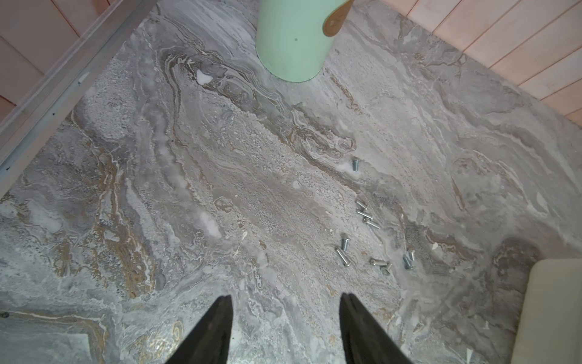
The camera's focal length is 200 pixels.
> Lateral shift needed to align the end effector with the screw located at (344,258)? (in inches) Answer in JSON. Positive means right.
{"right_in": 2.8}
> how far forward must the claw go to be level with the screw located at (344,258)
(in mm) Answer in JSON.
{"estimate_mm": 123}
